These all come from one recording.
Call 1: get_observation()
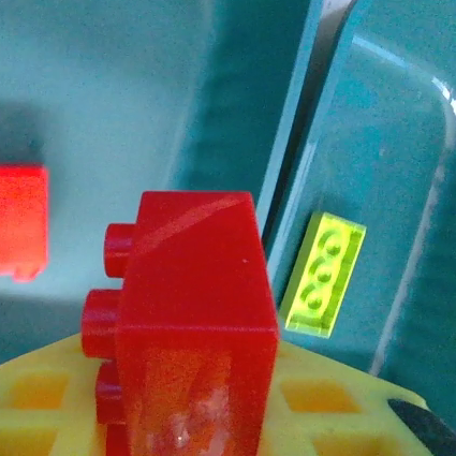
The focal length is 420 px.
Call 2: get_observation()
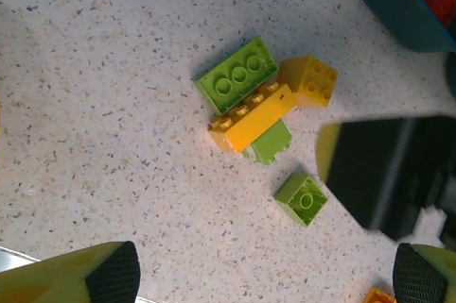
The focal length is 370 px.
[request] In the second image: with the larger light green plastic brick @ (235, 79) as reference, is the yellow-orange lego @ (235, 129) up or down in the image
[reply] down
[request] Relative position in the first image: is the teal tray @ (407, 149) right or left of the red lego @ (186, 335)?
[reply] right
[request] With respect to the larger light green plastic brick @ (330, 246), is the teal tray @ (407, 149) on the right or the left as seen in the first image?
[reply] right
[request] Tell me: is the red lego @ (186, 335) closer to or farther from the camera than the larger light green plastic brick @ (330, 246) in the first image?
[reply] closer
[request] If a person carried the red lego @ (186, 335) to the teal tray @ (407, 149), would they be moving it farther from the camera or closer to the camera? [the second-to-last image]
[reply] farther
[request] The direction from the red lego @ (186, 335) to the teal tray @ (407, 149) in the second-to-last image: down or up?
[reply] up
